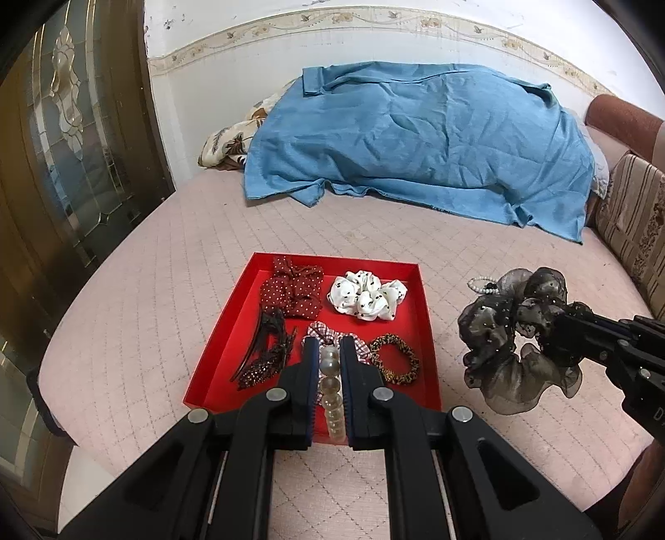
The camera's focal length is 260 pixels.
(1) Looking at the gripper camera image, is the white scrunchie @ <358, 295> wider than 0.03 m?
A: Yes
B: No
Solution: A
(2) The blue cloth @ <462, 139> stays put; to reach it, must the red tray @ <211, 391> move farther from the camera or closer to it?
A: farther
B: closer
Solution: A
(3) quick one: does the white scrunchie @ <358, 295> move right or left to get to the red tray @ <211, 391>?
A: left
B: right
Solution: A
(4) Moving the blue cloth @ <462, 139> horizontally to reach the red tray @ <211, 391>: right or left?
A: right
B: left
Solution: B
(5) To get to the dark sheer scrunchie @ <530, 300>, must the red tray @ <211, 391> move right or left in the picture?
A: left
B: right
Solution: B
